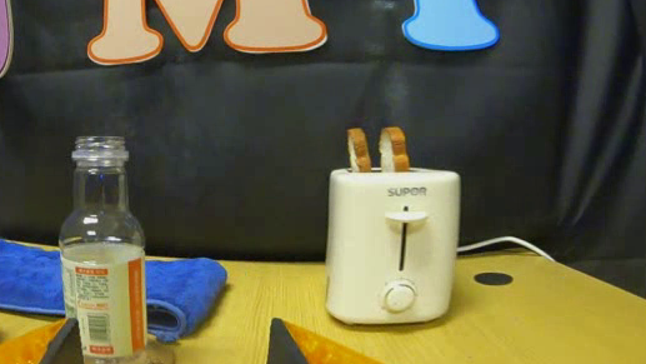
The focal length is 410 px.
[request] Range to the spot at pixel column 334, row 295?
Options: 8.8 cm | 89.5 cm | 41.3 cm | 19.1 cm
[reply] 41.3 cm
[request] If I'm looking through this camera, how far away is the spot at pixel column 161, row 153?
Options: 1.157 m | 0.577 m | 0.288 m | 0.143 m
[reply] 0.577 m
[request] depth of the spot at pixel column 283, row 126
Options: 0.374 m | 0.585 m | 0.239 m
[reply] 0.585 m
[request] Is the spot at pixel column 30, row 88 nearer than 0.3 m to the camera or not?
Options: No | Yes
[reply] No
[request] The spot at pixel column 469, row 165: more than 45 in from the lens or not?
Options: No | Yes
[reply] No
